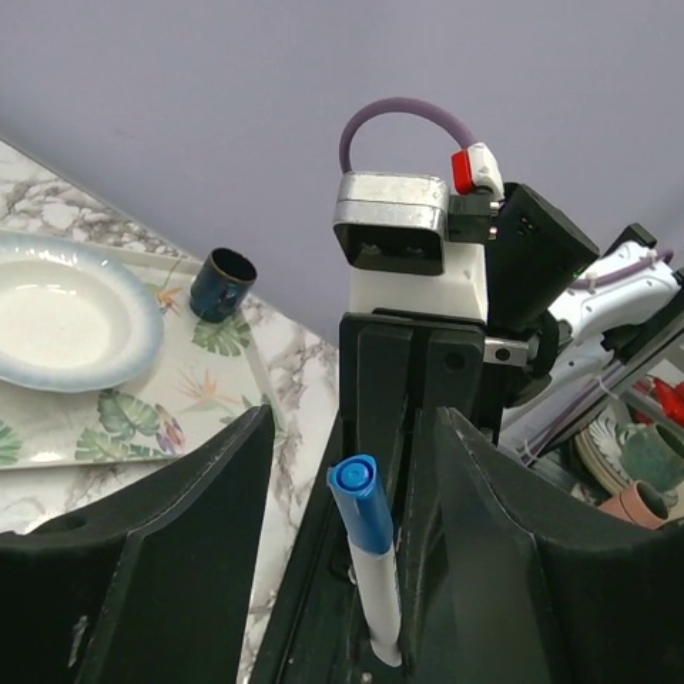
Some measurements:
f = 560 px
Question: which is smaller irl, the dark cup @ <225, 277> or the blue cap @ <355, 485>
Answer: the blue cap

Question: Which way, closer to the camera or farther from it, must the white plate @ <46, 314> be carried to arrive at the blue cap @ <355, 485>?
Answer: closer

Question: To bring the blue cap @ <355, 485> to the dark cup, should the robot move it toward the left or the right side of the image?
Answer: left

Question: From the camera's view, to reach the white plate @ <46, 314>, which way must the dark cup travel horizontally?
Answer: left

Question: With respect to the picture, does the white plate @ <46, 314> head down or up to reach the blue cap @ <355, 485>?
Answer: down

